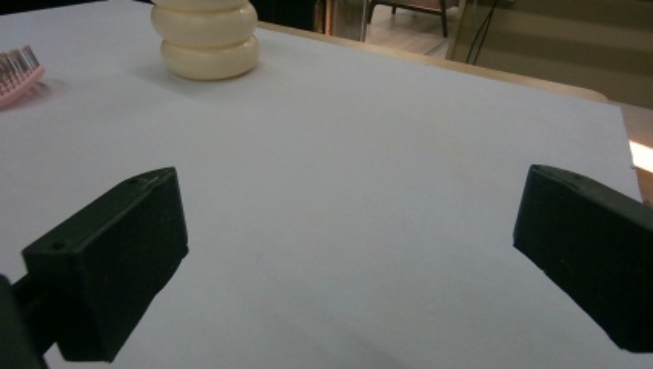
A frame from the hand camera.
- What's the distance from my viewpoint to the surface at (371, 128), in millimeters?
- about 276 mm
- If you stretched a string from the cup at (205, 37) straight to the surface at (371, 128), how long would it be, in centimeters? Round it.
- about 18 cm
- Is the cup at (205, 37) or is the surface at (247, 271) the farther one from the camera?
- the cup at (205, 37)
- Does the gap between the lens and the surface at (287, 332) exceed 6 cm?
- yes
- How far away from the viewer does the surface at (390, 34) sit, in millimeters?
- about 3077 mm
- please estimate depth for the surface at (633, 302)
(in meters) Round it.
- about 0.06 m
